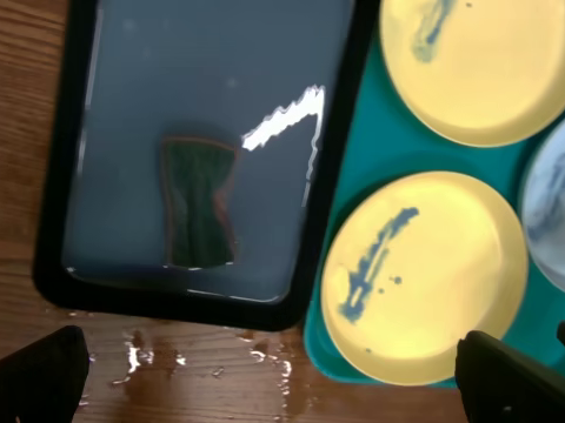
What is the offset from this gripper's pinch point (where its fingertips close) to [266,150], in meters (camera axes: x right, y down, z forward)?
(-0.009, -0.080, 0.196)

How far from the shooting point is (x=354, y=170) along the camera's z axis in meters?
0.310

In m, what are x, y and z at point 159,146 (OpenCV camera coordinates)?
(-0.089, -0.047, 0.275)

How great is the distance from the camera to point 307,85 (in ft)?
0.947

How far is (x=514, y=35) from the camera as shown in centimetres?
31.5

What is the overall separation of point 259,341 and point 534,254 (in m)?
0.262

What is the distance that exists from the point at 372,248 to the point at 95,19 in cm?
26.6

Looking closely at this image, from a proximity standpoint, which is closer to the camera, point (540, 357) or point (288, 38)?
point (288, 38)

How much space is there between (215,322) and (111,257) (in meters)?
0.095

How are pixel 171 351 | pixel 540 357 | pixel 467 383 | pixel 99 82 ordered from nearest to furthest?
pixel 467 383
pixel 99 82
pixel 171 351
pixel 540 357

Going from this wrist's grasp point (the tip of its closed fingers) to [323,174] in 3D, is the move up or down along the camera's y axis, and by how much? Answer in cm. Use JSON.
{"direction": "up", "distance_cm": 6.3}

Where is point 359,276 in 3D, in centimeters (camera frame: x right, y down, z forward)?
(6.5, 5.5, 32.5)

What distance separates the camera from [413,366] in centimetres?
35.0

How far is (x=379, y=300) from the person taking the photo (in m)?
0.334

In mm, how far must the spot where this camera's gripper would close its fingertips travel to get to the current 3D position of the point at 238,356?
243

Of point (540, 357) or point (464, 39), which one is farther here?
point (540, 357)

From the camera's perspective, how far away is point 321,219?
30.7 centimetres

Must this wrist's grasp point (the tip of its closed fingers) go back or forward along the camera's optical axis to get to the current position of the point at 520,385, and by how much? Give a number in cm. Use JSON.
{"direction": "back", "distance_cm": 2.2}

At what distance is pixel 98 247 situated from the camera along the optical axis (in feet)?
0.912

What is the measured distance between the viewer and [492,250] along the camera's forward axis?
1.140 feet

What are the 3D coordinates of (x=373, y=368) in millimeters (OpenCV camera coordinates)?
(80, 138, 337)

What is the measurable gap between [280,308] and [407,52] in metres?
0.227

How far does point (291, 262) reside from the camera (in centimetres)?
31.1

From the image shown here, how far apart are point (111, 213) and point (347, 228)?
0.182 metres

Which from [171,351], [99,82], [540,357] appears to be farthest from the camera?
[540,357]

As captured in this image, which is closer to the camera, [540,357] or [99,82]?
[99,82]

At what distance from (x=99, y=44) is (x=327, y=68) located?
162 millimetres
